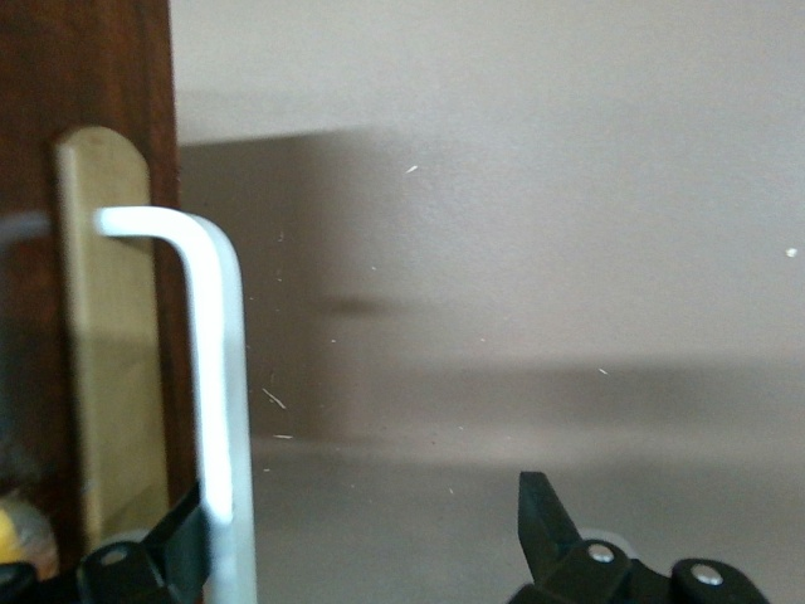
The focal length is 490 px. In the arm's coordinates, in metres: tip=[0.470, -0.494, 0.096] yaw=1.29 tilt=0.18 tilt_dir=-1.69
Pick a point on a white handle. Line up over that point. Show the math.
White handle: pixel (205, 251)
Spot straight below the gripper: (421, 399)
Error right in the image: about -0.031 m
Error up in the image: about 0.082 m
Image right, in the arm's axes = (cos(yaw), sin(yaw)) = (cos(1.29), sin(1.29)) = (0.277, 0.961)
Image up, in the arm's axes = (-sin(yaw), cos(yaw)) = (-0.961, 0.277)
Move = error right * image right + error up * image up = -0.031 * (0.277, 0.961) + 0.082 * (-0.961, 0.277) = (-0.087, -0.007) m
Target = tip + move = (0.470, -0.494) + (-0.087, -0.007) = (0.383, -0.501) m
Distance to move = sqrt((-0.087)^2 + (-0.007)^2) = 0.087 m
Lined up to begin with (within 0.02 m)? 0.087 >= 0.02, so no
